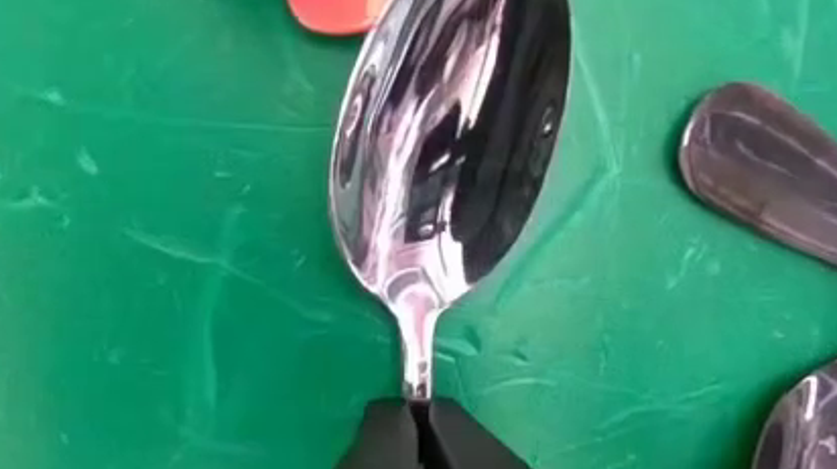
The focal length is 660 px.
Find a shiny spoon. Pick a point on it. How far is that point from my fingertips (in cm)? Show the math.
Where the fingertips would meet: at (400, 431), depth ≈ 10.9 cm
Shiny spoon: at (775, 175), depth ≈ 9.8 cm
Ahead = object depth - fingertip depth = 9.8 - 10.9 = -1.1 cm
Right of the fingertips ≈ 5.6 cm
Down from the fingertips ≈ -4.0 cm
Distance = sqrt(ahead^2 + right^2 + down^2) = sqrt((-1.1)^2 + 5.6^2 + (-4.0)^2) = 7.0 cm
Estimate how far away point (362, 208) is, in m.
0.09
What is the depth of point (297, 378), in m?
0.10
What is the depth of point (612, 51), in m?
0.10
